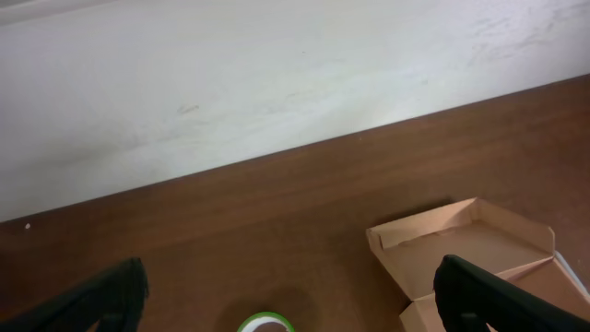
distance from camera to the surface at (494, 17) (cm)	50.5
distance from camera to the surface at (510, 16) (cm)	50.9
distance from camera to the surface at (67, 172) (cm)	56.5
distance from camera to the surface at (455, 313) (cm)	8.5
